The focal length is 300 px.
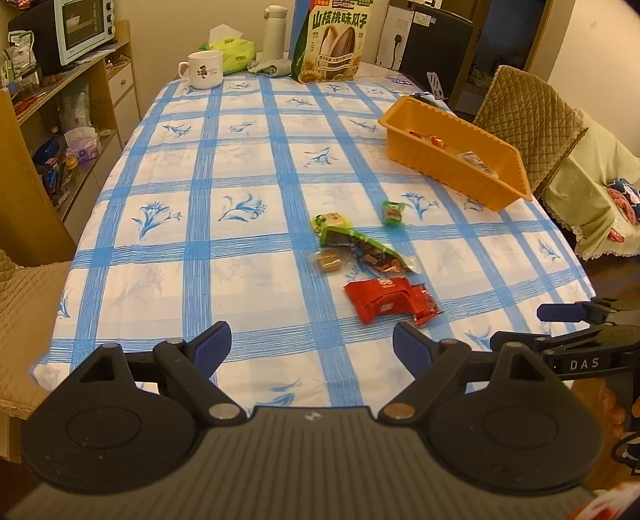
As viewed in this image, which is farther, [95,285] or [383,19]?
[383,19]

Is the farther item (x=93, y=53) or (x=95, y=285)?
(x=93, y=53)

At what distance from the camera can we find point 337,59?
648 mm

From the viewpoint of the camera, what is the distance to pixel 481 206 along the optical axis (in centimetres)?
43.1

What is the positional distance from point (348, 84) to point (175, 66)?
0.978 metres

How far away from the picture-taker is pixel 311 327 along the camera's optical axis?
0.267 meters

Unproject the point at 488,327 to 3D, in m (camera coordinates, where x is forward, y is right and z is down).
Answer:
(0.288, 0.199, 0.084)

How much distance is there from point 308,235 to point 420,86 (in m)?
0.820

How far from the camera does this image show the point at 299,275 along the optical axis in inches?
11.86

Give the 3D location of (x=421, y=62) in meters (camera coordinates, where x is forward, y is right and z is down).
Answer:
(0.993, 0.449, -0.787)

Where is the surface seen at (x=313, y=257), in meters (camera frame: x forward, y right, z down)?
(0.318, 0.001, 0.005)

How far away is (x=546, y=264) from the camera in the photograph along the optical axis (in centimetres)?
37.3

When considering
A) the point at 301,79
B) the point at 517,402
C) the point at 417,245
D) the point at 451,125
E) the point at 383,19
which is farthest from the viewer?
the point at 383,19

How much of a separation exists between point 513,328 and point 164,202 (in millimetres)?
459

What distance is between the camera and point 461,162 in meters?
0.384

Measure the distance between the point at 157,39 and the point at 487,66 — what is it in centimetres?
409.2

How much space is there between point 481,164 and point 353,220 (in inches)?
12.59

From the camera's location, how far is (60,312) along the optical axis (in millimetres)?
228

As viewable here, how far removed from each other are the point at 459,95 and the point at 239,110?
10.356 feet

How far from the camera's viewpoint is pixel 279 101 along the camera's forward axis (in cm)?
56.9

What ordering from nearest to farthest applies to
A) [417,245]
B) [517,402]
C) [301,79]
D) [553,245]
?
1. [517,402]
2. [417,245]
3. [553,245]
4. [301,79]

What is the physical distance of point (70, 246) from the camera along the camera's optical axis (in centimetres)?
72.1

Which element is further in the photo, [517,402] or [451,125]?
[451,125]
